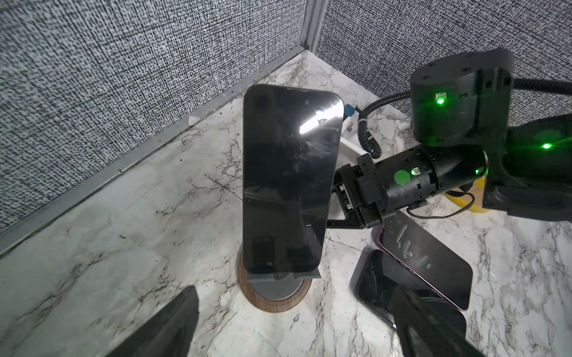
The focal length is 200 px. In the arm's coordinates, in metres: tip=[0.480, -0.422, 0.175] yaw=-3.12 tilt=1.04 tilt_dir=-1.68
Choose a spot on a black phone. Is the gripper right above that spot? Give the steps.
Black phone: at (290, 172)
Spot straight below the gripper: (264, 305)
Gap right in the picture ≈ 0.002 m
Gap up in the picture ≈ 0.073 m
Picture right, in the arm's axes = (cos(yaw), sin(yaw)) = (cos(-3.12), sin(-3.12)) = (-1.000, -0.022)
Picture up, in the arm's axes = (-sin(yaw), cos(yaw)) = (0.022, -1.000)
Move = gap right · picture right + gap up · picture up = 0.002 · (-1.000, -0.022) + 0.073 · (0.022, -1.000) = (0.000, -0.073) m
Target = tip + move = (0.480, -0.422) + (0.000, -0.073) = (0.480, -0.495) m
Distance to move = √(0.000² + (-0.073)²) = 0.073 m
Lined up (within 0.02 m)? 0.073 ≥ 0.02, so no
